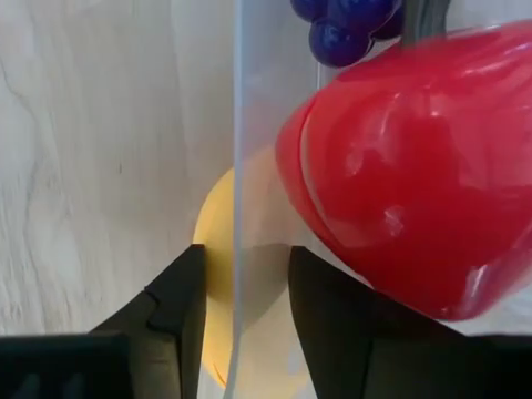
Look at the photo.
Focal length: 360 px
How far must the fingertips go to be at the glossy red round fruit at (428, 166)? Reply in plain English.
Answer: Close to 2.3 inches.
